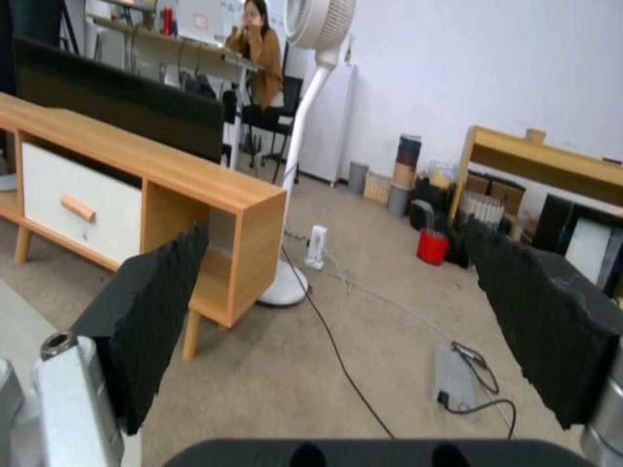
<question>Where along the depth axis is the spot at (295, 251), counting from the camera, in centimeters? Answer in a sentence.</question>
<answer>Seen from the camera, the spot at (295, 251) lies at a depth of 181.6 cm.</answer>
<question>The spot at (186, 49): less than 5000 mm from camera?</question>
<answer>yes</answer>
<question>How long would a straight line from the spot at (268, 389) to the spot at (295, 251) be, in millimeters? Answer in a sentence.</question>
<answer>In the real scene, the spot at (268, 389) and the spot at (295, 251) are separated by 934 mm, point to point.</answer>
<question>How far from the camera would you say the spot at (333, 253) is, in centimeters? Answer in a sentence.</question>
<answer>The spot at (333, 253) lies at roughly 195.9 cm from the camera.</answer>
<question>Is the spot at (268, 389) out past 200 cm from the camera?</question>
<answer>no</answer>
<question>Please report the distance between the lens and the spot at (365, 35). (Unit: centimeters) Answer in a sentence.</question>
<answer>The spot at (365, 35) lies at roughly 371.8 cm from the camera.</answer>
